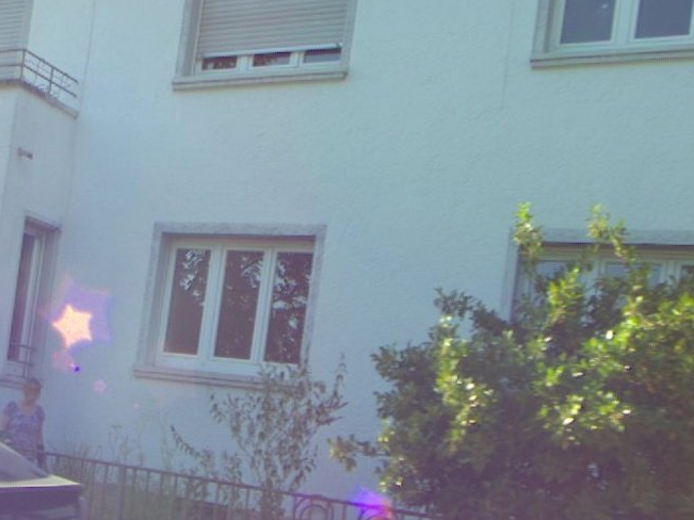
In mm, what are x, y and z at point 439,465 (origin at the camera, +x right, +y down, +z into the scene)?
(574, 1232, 6644)

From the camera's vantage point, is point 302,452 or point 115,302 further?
point 115,302

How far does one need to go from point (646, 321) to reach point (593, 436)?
2.37ft

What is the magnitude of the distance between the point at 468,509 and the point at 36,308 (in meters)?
6.91

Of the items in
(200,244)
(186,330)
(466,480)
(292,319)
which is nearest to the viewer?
(466,480)

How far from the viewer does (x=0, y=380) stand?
10.9 m

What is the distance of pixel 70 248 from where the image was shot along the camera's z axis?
11798mm

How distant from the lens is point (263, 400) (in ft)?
28.1

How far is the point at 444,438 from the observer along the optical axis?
6.91 m

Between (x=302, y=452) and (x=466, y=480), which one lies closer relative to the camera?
(x=466, y=480)

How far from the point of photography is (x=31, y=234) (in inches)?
463

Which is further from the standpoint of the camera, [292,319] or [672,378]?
[292,319]

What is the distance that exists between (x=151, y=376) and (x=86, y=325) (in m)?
1.10

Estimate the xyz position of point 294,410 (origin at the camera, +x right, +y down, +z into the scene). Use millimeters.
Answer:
(-417, 1151, 8416)

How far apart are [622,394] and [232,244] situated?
5.63 metres

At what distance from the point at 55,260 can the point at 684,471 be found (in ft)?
24.9

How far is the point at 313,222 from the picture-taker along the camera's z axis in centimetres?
1067

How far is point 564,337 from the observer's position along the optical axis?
24.4 ft

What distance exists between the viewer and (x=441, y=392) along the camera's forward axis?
706 centimetres

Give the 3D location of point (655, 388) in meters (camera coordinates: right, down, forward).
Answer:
(1.78, 0.74, 6.51)

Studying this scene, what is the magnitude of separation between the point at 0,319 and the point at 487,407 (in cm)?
654

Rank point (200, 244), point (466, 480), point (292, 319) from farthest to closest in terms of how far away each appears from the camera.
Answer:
point (292, 319) → point (200, 244) → point (466, 480)

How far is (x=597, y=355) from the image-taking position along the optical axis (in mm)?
6448
